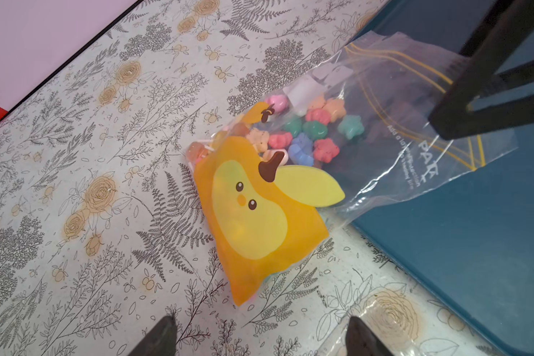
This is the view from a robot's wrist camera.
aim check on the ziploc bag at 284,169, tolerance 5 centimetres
yes

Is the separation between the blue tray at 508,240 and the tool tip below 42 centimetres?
yes

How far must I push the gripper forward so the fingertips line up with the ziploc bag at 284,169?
roughly 0.098 metres

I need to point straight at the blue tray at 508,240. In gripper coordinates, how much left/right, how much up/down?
right by 0.178 metres, down by 0.023 metres

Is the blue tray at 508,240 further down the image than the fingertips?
no

